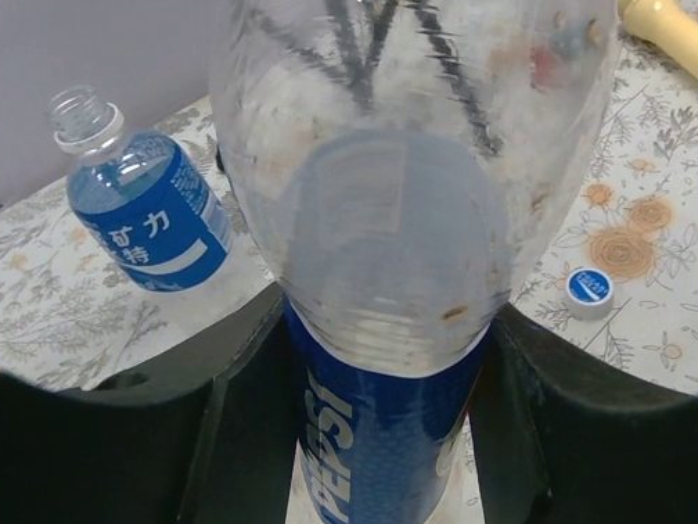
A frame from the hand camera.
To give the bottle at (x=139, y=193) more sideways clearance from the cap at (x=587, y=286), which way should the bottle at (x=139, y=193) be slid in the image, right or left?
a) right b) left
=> b)
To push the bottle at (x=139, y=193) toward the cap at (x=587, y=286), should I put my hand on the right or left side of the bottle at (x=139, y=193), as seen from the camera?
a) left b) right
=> a)
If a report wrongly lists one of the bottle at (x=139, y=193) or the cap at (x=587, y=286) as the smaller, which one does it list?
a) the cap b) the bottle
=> b)
